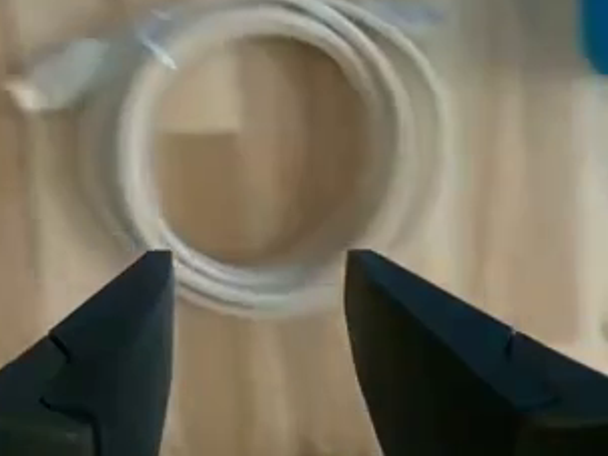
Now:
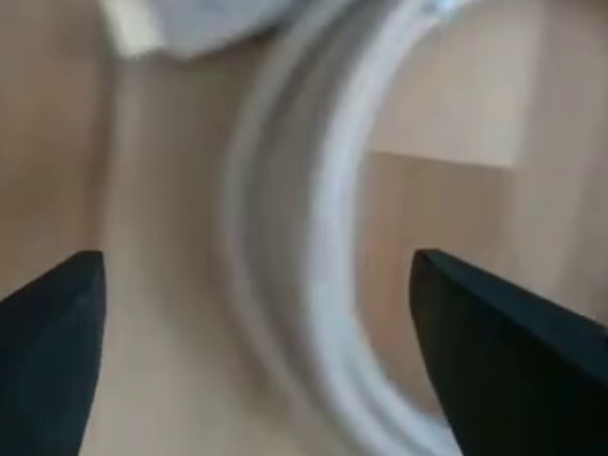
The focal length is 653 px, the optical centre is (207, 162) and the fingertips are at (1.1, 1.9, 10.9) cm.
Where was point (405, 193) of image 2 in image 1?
[182, 153]
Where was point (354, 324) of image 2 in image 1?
[161, 222]
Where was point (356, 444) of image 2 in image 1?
[190, 286]
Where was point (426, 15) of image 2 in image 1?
[167, 72]
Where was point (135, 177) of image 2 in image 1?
[45, 175]
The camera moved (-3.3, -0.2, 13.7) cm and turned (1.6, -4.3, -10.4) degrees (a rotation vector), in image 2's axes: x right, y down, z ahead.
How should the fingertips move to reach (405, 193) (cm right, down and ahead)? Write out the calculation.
Same point in image 1: (182, 153)
Lens distortion: small
With the camera's turn undone = (182, 153) rotated by (-1.6, 4.3, 10.4) degrees = (231, 171)
Parallax in x = 231 - 405 = -174 px
Pixels from centre = 231 - 207 = 24 px
Depth = (focal length × move right - pixels from centre × move ahead) / parallax = (653 × (-3.3) - 24 × 13.7) / (-174) = (-2154.9 - 328.8) / (-174) = -2483.7 / (-174) = 14.3 cm
Right of the camera = (x - centre x) × depth / focal length = (405 - 207) × 14.3 / 653 = 4.3 cm
Down from the camera = (y - centre y) × depth / focal length = (193 - 162) × 14.3 / 653 = 0.7 cm
Offset = (right, down, depth) - fingertips = (4.3, 0.7, 14.3) - (1.1, 1.9, 10.9) = (3.2, -1.2, 3.4) cm
Between the fingers? no
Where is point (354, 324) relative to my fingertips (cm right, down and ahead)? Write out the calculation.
Same point in image 1: (161, 222)
Lens distortion: small
With the camera's turn undone = (161, 222) rotated by (-1.6, 4.3, 10.4) degrees = (198, 235)
Parallax in x = 198 - 354 = -156 px
Pixels from centre = 198 - 207 = -9 px
Depth = (focal length × move right - pixels from centre × move ahead) / parallax = (653 × (-3.3) - (-9) × 13.7) / (-156) = (-2154.9 - (-123.3)) / (-156) = -2031.6 / (-156) = 13.0 cm
Right of the camera = (x - centre x) × depth / focal length = (354 - 207) × 13.0 / 653 = 2.9 cm
Down from the camera = (y - centre y) × depth / focal length = (324 - 162) × 13.0 / 653 = 3.2 cm
Offset = (right, down, depth) - fingertips = (2.9, 3.2, 13.0) - (1.1, 1.9, 10.9) = (1.8, 1.3, 2.1) cm
Between the fingers? no
